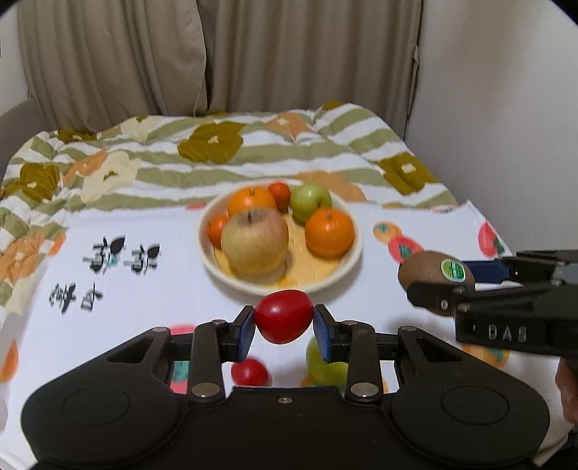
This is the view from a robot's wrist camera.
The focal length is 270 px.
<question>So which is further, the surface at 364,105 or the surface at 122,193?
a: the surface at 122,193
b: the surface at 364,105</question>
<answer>b</answer>
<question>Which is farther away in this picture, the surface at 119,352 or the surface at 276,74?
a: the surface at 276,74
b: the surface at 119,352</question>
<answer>a</answer>
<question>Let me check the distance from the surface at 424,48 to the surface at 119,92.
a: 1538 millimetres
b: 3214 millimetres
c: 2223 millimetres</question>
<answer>a</answer>
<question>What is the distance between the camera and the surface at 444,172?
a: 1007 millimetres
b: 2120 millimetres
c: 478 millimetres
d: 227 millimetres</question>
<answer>a</answer>
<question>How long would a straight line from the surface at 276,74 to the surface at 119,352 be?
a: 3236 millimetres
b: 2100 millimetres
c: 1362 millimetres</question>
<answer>c</answer>
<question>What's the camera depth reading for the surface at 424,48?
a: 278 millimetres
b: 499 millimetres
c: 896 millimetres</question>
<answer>c</answer>
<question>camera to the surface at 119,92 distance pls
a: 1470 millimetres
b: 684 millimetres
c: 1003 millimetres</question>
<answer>c</answer>
